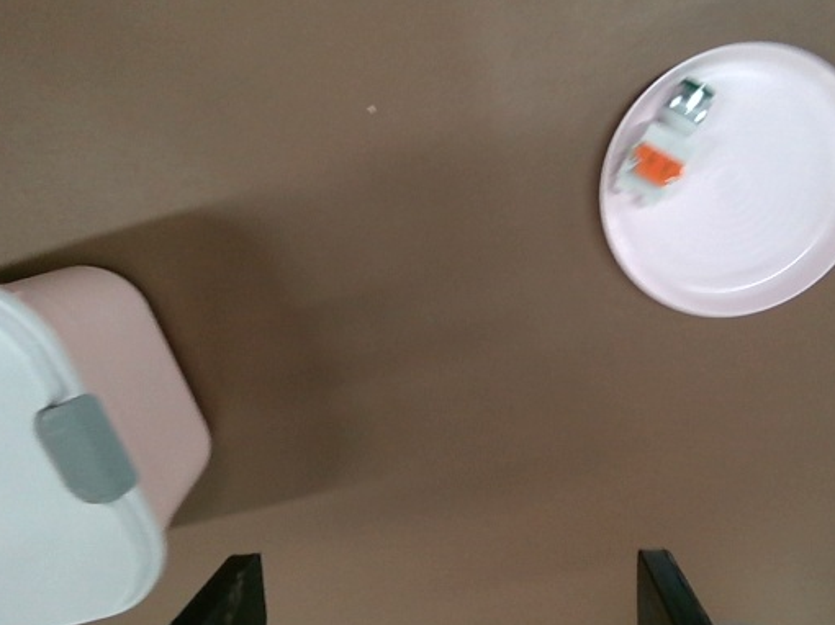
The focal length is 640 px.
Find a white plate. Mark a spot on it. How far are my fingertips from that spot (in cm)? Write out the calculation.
Where the fingertips would meet: pixel (451, 563), depth ≈ 16.4 cm
White plate: pixel (768, 206), depth ≈ 45.4 cm
Forward = object depth - fingertip depth = 45.4 - 16.4 = 29.0 cm
Right of the fingertips ≈ 20.9 cm
Down from the fingertips ≈ -15.1 cm
Total distance = √(forward² + right² + down²) = √(29.0² + 20.9² + (-15.1)²) = 38.8 cm
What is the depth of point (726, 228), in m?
0.460
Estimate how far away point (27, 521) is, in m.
0.384
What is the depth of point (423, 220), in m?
0.468
